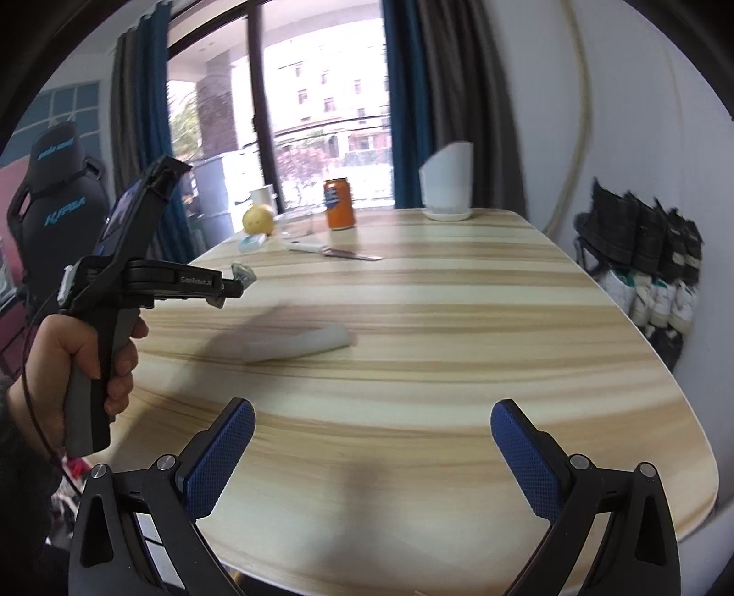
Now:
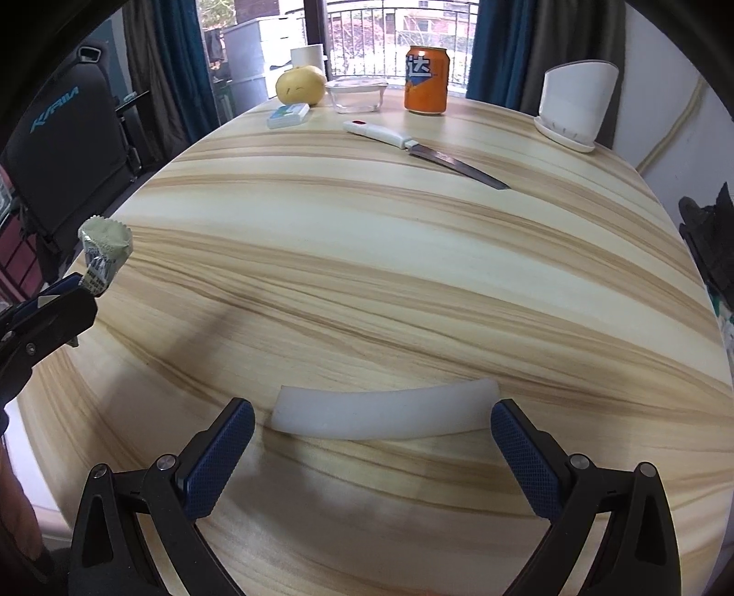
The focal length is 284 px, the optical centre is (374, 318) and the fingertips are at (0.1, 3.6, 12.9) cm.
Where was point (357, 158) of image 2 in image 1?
[295, 263]
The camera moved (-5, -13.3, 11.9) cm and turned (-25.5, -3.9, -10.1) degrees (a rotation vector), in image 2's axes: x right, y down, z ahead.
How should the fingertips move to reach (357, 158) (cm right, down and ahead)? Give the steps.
Match in image 1: (295, 263)
Lens distortion: too large to triangulate
Estimated depth ≈ 24.5 cm
Right of the camera ≈ -1.7 cm
Down from the camera ≈ -15.6 cm
Offset = (right, down, depth) − fingertips = (-1.7, -15.6, 24.5) − (0.1, 3.6, 12.9) = (-1.8, -19.2, 11.6) cm
If I closed now, would that point be between the fingertips? no
